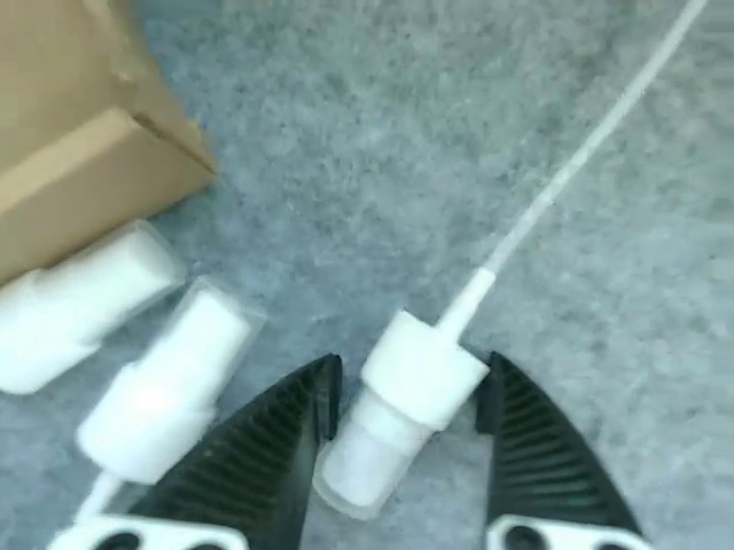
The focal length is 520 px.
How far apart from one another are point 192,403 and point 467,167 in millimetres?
82

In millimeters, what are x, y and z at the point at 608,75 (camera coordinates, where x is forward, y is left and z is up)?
(123, -54, 48)

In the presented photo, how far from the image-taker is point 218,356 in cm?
11.2

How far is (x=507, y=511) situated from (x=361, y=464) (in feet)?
0.14

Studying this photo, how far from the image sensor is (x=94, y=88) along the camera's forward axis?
0.416 ft

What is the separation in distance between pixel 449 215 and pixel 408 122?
2.5 centimetres

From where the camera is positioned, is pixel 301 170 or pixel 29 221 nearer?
pixel 29 221

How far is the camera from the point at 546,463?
90mm

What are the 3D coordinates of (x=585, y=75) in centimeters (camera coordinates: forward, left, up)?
(12.3, -4.9, 4.8)

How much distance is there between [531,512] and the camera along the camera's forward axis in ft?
0.27

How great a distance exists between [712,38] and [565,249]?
0.06 m

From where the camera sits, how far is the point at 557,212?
12.2cm

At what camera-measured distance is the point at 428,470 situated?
0.12 meters

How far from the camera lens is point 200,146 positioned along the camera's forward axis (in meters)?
0.12

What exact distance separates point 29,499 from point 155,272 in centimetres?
6.7

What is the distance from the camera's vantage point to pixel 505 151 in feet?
0.41

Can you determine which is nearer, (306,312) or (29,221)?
(29,221)

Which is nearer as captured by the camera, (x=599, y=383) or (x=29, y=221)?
(x=29, y=221)

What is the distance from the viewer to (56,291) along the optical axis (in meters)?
0.11

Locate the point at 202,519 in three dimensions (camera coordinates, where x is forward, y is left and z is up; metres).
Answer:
(0.079, 0.027, -0.037)
